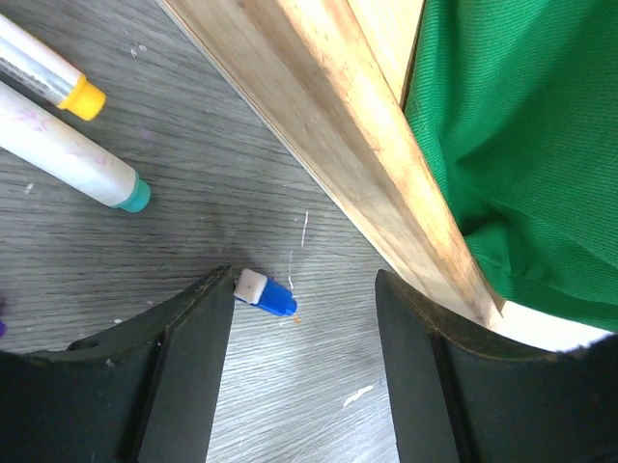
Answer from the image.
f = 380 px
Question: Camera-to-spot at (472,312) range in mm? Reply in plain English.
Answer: The depth is 224 mm.

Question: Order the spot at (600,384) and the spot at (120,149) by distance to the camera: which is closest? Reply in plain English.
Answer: Pretty sure it's the spot at (600,384).

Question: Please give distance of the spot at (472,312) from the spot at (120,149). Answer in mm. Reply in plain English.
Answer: Somewhere around 203 mm.

